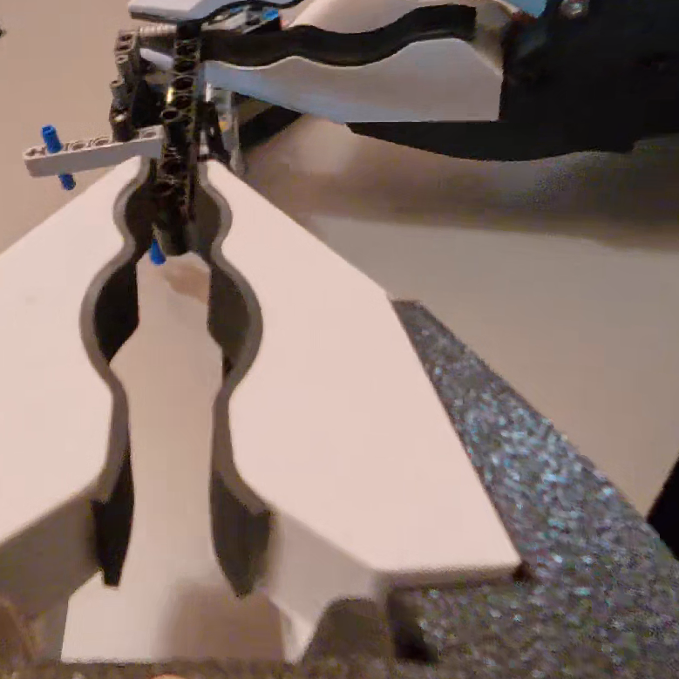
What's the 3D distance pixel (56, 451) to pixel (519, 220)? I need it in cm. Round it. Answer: about 19 cm
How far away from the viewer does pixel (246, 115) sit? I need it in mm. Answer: about 237 mm
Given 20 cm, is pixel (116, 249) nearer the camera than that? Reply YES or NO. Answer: YES
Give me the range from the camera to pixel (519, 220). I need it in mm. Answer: about 232 mm
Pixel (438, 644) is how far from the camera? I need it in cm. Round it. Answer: about 7 cm
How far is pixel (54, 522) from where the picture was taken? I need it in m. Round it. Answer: about 0.07 m
